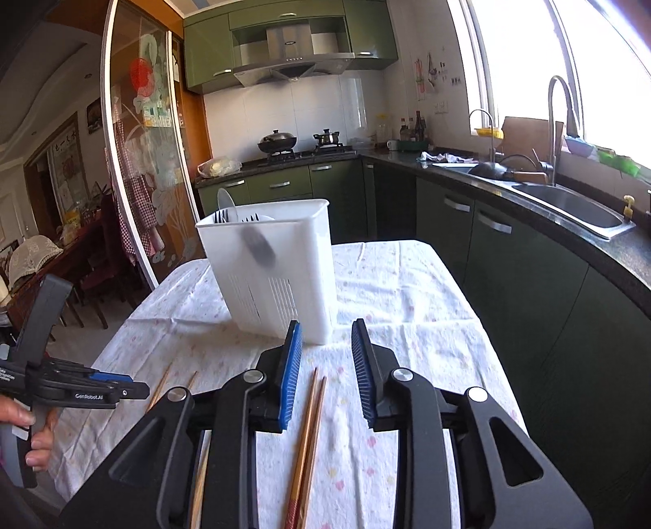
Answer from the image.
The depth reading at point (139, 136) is 0.951 m.
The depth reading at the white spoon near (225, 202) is 0.281 m.
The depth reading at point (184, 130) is 1.505 m.
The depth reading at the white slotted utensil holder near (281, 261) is 0.236 m.
